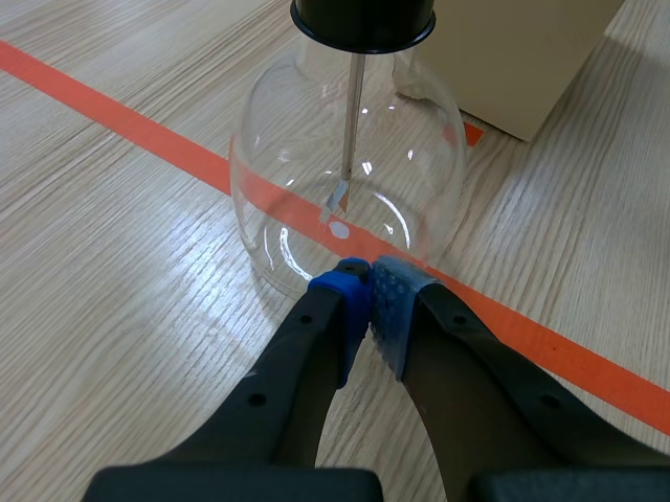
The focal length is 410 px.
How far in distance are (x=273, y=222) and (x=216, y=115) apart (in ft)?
0.300

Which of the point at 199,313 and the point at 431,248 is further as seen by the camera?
the point at 431,248

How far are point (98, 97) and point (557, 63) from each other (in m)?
0.263

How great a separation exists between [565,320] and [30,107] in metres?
0.316

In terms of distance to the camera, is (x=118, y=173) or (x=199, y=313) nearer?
(x=199, y=313)

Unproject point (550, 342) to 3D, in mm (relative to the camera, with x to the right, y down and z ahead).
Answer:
(99, 39, 190)

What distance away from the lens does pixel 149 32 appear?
28.3 cm

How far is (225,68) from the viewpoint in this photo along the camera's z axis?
0.887ft

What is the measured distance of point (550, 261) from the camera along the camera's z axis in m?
0.215

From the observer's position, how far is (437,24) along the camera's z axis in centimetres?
23.4

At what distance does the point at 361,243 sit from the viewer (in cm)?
20.4

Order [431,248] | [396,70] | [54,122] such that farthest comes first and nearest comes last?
[54,122] → [431,248] → [396,70]

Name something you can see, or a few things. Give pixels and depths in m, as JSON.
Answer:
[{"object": "box", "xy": [513, 53], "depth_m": 0.224}]

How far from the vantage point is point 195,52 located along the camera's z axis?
276 millimetres

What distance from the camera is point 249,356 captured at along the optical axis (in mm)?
175

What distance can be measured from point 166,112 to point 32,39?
0.118 m

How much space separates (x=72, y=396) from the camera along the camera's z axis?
160mm

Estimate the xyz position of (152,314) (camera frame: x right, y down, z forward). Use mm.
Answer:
(-82, 24, 180)
